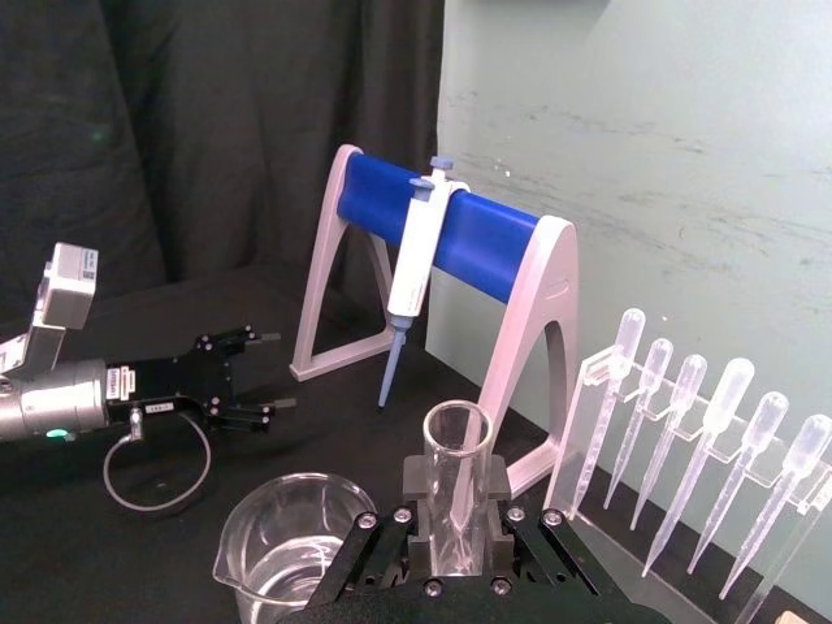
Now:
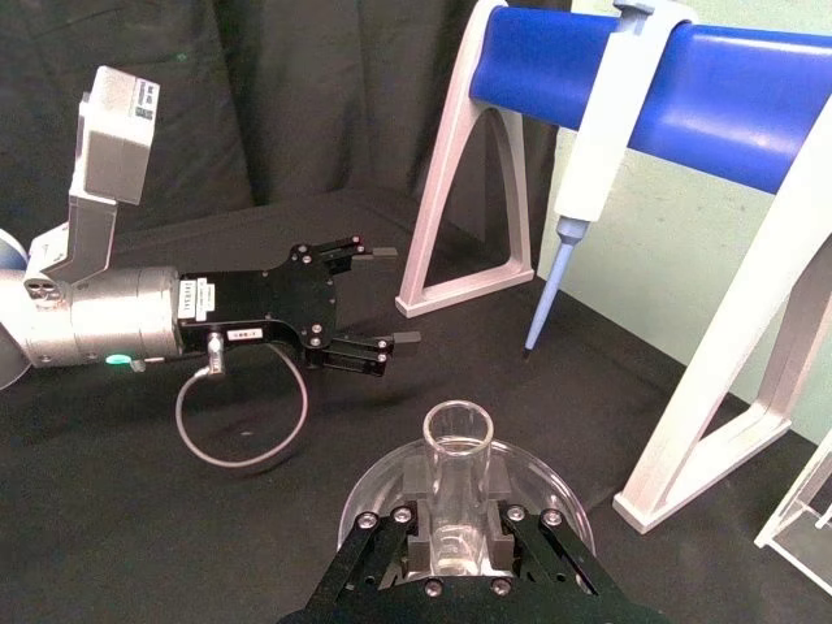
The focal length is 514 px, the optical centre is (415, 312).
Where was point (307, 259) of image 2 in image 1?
[209, 346]
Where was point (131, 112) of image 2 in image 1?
[80, 275]
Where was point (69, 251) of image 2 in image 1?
[25, 359]
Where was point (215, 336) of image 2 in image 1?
[135, 410]
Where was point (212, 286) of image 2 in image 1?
[133, 372]
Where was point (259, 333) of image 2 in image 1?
[170, 406]
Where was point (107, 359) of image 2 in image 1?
[47, 434]
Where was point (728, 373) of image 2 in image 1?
[494, 420]
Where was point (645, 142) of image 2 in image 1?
[443, 264]
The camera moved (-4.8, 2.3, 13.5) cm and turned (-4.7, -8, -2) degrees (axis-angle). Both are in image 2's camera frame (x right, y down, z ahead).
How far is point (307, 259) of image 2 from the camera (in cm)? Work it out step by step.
In image 1: (209, 346)
Lens distortion: small
Without the rotation = (209, 346) rotated by (4.7, 8, 2) degrees = (288, 297)
Shift in y = 297 - 259 = 38 px
Pixels from centre = 297 - 312 = -15 px
Depth = (focal length * move down - pixels from centre * move ahead) / shift = (514 * 2.3 - (-15) * 13.5) / 38 = (1182.2 - (-202.5)) / 38 = 1384.7 / 38 = 36.4 cm
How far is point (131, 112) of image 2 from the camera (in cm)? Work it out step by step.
In image 1: (80, 275)
Lens distortion: small
Without the rotation = (80, 275) rotated by (4.7, 8, 2) degrees = (174, 227)
Shift in y = 227 - 112 = 115 px
Pixels from centre = 227 - 312 = -85 px
Depth = (focal length * move down - pixels from centre * move ahead) / shift = (514 * 2.3 - (-85) * 13.5) / 115 = (1182.2 - (-1147.5)) / 115 = 2329.7 / 115 = 20.3 cm
